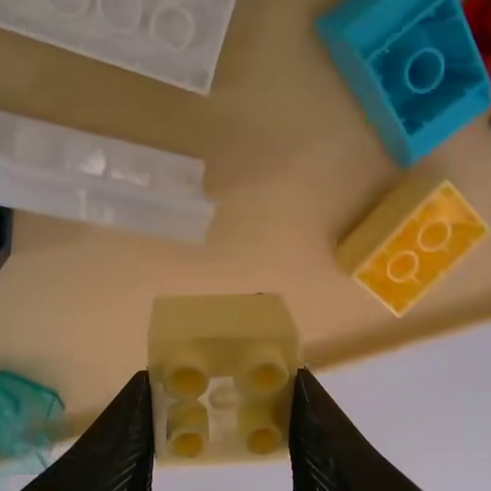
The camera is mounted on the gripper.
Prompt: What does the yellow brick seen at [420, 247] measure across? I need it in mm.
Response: 48 mm, roughly.

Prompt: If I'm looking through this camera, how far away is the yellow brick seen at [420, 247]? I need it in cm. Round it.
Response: The yellow brick seen at [420, 247] sits about 15 cm away.

